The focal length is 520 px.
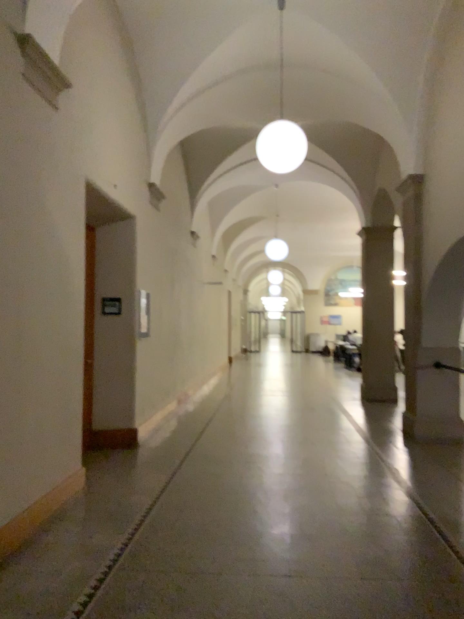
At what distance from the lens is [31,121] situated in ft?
11.5

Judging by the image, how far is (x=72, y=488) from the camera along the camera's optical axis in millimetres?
4074

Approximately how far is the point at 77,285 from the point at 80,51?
2056 mm

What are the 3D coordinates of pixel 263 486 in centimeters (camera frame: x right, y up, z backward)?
(27, -155, -438)

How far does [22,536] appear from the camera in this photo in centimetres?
318

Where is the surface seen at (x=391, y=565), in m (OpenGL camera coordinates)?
(0.93, -1.52, -2.99)

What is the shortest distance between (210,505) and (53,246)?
7.46ft

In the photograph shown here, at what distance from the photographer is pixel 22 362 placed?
339cm

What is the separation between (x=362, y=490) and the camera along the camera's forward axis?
428 cm

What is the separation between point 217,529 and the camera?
3.49 metres

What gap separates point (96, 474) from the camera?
4703 mm

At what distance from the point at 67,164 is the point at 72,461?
2.38 metres

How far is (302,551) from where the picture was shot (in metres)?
3.17

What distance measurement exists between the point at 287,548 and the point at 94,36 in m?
4.72

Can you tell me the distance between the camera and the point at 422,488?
14.3 ft

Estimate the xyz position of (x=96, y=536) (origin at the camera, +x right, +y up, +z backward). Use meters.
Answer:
(-0.87, -1.52, -3.37)
